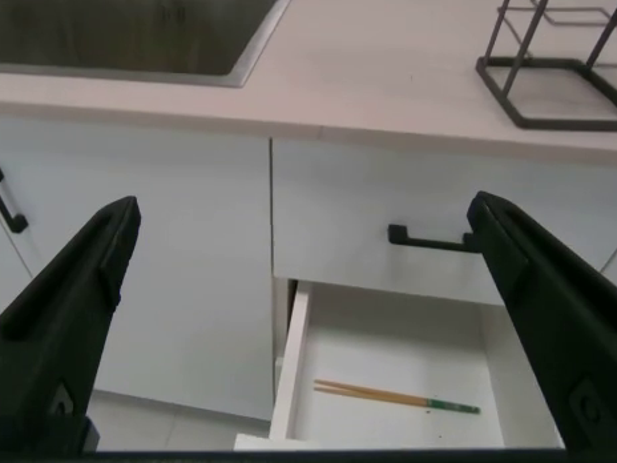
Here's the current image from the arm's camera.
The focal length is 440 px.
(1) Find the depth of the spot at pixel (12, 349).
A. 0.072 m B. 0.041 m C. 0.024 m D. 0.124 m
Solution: A.
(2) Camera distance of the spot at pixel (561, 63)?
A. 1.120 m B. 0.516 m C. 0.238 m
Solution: B.
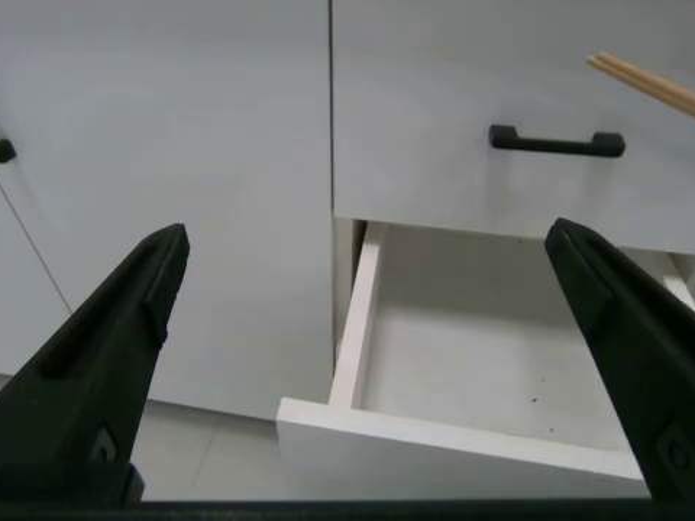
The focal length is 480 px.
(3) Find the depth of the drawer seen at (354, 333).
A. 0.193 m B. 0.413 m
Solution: B.
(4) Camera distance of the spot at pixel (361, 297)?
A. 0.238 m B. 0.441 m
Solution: B.
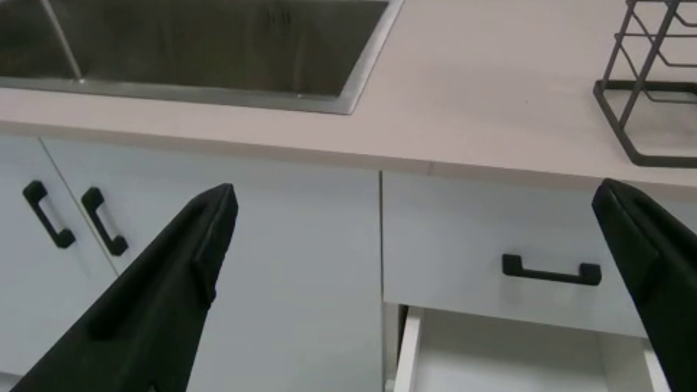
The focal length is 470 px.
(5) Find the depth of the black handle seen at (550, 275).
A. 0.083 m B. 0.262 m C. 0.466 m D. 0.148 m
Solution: C.
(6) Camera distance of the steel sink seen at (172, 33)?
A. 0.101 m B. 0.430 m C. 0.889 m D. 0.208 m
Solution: C.
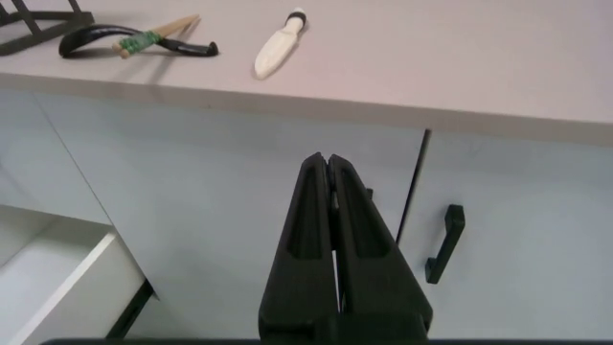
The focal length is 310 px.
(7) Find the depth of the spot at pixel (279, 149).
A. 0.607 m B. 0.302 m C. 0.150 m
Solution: B.
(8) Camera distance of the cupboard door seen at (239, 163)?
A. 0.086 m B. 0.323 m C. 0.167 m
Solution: B.
